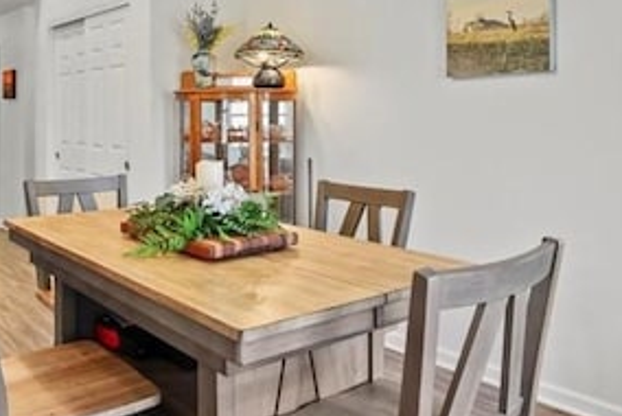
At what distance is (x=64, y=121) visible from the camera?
5.77 m

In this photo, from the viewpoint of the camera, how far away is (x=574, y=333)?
127 inches

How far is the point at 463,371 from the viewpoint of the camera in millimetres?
1271

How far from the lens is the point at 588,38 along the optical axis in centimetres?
305

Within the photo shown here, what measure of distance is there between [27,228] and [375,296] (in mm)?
1249

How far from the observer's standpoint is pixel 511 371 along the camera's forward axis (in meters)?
1.43

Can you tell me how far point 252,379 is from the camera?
1572 millimetres

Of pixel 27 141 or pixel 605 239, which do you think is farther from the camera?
pixel 27 141

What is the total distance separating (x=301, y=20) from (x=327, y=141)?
821 mm

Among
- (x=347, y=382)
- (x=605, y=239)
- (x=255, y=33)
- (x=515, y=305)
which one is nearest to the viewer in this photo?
(x=515, y=305)

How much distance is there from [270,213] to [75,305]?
728mm

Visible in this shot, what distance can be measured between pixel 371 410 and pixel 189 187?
2.81 feet

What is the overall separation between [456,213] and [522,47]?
2.94ft

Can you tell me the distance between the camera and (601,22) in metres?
3.01

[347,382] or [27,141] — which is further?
[27,141]

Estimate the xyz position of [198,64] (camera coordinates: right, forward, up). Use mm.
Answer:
(-749, 4348, 944)

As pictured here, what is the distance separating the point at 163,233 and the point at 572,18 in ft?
7.14

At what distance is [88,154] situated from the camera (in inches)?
211

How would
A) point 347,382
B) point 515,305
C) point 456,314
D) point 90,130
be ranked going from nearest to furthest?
point 515,305 → point 347,382 → point 456,314 → point 90,130

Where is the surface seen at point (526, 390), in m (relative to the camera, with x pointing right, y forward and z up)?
(0.45, 1.51, -0.38)

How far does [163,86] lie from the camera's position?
4420 millimetres

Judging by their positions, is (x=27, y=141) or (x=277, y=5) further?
(x=27, y=141)

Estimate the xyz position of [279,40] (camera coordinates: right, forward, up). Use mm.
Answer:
(-207, 4127, 1037)
